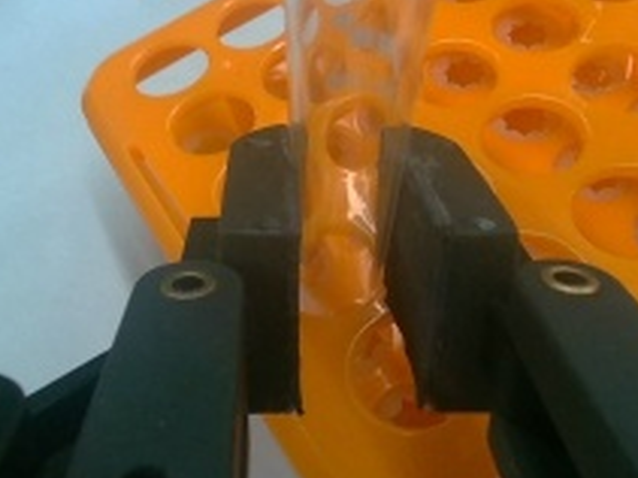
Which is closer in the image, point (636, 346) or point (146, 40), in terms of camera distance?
point (636, 346)

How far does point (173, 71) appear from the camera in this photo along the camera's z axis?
0.155 meters

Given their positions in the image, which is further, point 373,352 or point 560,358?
point 373,352

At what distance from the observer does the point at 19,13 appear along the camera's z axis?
256 mm

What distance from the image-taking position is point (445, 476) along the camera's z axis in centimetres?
9.2

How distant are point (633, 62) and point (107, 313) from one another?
0.447ft

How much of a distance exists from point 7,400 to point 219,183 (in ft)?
0.234

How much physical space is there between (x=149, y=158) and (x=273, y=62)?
0.118 ft

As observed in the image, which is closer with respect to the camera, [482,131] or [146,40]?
[482,131]

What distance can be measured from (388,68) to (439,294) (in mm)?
27

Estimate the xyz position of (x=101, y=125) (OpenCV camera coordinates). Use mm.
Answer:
(-48, -25, 143)

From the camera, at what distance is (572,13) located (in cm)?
13.8

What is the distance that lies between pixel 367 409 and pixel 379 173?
0.121 feet

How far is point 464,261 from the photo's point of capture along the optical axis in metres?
0.077

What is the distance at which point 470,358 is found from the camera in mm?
82

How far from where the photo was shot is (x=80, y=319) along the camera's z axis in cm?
17.2

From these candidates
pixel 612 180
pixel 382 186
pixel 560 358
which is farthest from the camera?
pixel 612 180

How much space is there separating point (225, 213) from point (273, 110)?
61 millimetres

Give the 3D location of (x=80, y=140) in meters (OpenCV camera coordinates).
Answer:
(-0.078, -0.032, 0.210)

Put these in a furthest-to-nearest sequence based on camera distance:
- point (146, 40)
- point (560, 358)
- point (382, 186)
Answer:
point (146, 40)
point (382, 186)
point (560, 358)

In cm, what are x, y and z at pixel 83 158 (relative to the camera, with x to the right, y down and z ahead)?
(-7.5, -2.6, 20.5)

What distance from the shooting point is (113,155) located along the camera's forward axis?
13.9 cm

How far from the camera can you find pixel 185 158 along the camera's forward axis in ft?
0.429
